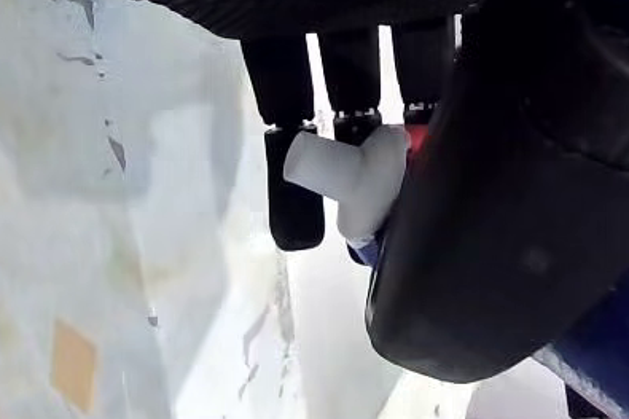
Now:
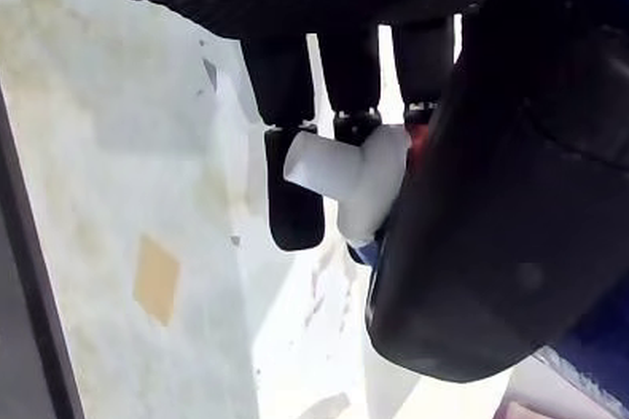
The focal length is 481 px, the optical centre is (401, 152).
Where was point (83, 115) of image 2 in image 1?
out of view
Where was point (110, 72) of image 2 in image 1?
[13, 153]
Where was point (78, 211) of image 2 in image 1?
out of view
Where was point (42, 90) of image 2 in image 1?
out of view
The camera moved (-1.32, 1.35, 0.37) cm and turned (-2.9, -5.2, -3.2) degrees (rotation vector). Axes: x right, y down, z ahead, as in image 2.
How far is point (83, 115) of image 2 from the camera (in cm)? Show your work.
Match in image 1: out of view, so can't triangulate
Depth ≈ 18.9 cm
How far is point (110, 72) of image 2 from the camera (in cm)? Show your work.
Match in image 1: (13, 153)
Lens distortion: small
With the camera's turn undone = (13, 153) rotated by (2.9, 5.2, 3.2) degrees = (81, 110)
Parallax in y = 110 - 72 = 38 px
Pixels from centre = 110 - 152 = -42 px
Depth = (focal length · move down - pixels from centre · move ahead) / parallax = (481 · 1.35 - (-42) · 0.37) / 38 = (649.35 - (-15.54)) / 38 = 664.89 / 38 = 17.5 cm
